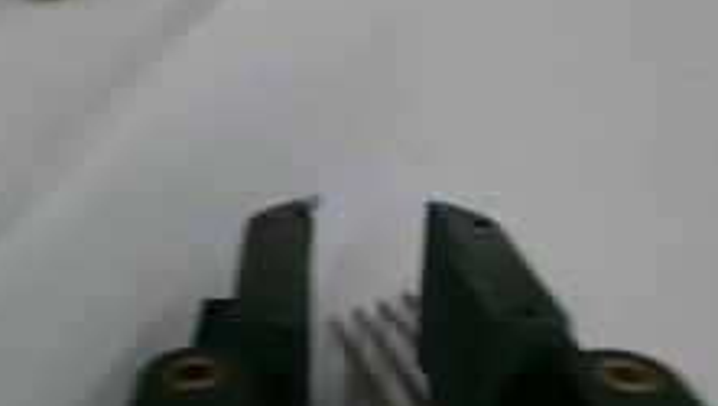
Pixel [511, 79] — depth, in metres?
Approx. 0.171 m
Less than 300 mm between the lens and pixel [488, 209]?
Yes
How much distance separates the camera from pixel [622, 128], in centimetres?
Approx. 16.7 cm
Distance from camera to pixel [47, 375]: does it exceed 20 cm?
No
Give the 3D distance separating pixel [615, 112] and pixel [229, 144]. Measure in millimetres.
Approx. 90 mm
